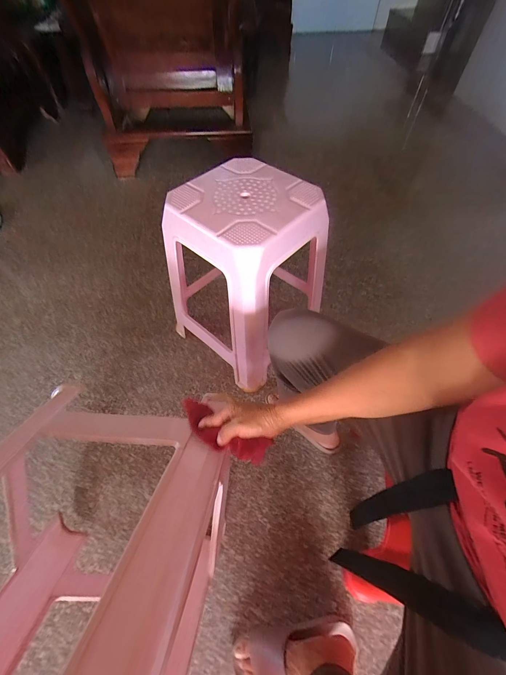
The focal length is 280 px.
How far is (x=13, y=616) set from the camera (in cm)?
44.9

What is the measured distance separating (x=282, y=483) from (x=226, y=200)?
682 millimetres

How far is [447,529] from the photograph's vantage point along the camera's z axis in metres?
0.309

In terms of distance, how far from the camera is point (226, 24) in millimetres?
1119

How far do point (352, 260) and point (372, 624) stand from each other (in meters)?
1.080

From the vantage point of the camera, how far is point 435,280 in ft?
3.688

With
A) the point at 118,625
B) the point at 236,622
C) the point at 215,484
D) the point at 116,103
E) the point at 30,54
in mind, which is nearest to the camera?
the point at 118,625

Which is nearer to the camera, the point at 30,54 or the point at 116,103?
the point at 116,103

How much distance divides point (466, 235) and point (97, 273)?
156.6cm

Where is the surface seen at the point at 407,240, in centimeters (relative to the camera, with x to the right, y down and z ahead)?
(66.4, -41.7, 121.4)

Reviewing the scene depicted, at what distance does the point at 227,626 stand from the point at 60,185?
190.3 centimetres

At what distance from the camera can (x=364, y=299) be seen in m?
1.041

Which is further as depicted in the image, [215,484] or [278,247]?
[278,247]

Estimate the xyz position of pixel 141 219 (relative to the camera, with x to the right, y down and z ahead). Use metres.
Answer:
(-0.509, -0.541, 1.289)

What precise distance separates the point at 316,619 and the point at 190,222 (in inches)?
33.23

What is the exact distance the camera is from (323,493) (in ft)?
2.323

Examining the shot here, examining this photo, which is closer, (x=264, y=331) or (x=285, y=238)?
(x=285, y=238)

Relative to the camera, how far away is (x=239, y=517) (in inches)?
26.71

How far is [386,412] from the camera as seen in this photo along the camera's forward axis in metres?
0.357

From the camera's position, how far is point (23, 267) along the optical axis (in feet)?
3.661

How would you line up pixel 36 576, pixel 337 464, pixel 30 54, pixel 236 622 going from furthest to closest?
pixel 30 54, pixel 337 464, pixel 236 622, pixel 36 576

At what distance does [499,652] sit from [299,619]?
0.470 meters

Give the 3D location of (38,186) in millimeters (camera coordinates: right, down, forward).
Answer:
(-1074, -758, 1411)
